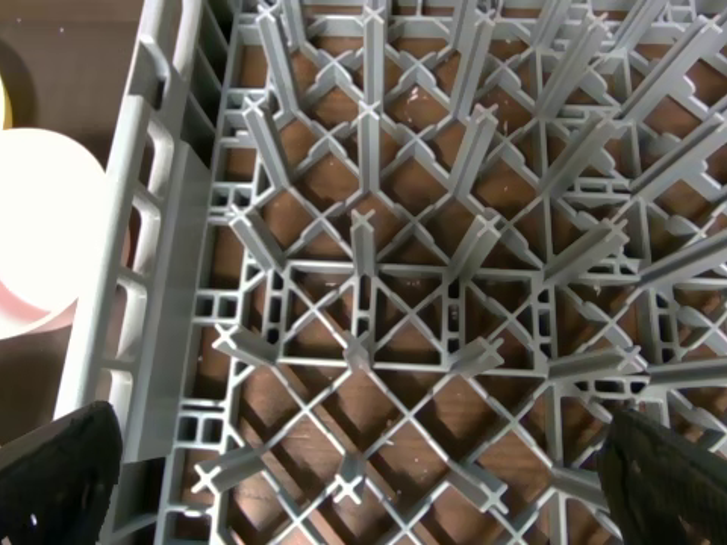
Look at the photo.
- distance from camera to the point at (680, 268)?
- roughly 24.3 cm
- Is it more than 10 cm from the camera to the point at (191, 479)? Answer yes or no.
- yes
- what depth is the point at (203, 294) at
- roughly 27.9 cm
